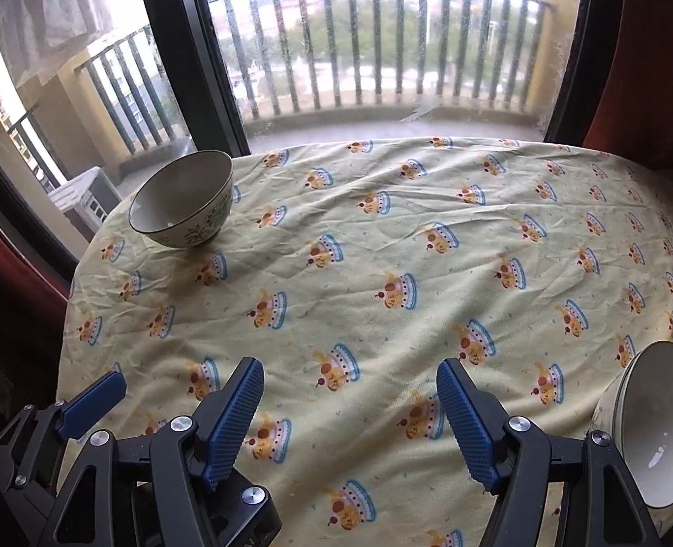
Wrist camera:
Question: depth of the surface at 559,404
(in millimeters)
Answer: 187mm

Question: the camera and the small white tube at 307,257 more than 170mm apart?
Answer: not in frame

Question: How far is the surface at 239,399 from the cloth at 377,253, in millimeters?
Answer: 220mm

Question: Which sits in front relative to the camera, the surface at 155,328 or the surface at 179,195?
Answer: the surface at 155,328

